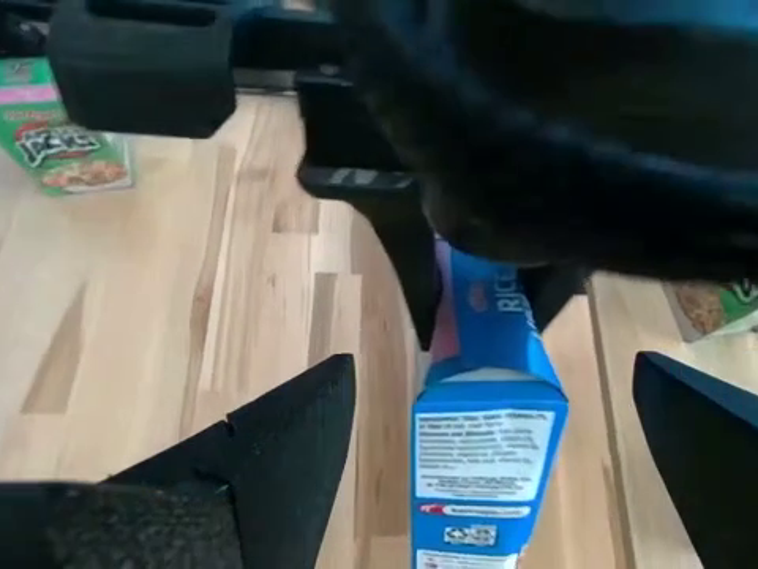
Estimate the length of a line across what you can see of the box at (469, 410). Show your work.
Physical span ≈ 4.1 cm
Endpoints: (415, 403), (564, 424)
Span in the image = √((564 − 415)² + (424 − 403)²) = 150 px
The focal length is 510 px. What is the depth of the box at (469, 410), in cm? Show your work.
Distance = focal length × physical span / span in the image = 510 × 4.1 / 150 = 13.9 cm
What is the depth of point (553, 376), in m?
0.14
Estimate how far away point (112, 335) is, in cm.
42.9
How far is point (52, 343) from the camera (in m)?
0.42
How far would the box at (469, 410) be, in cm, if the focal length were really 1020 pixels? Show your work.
Distance = focal length × physical span / span in the image = 1020 × 4.1 / 150 = 27.9 cm
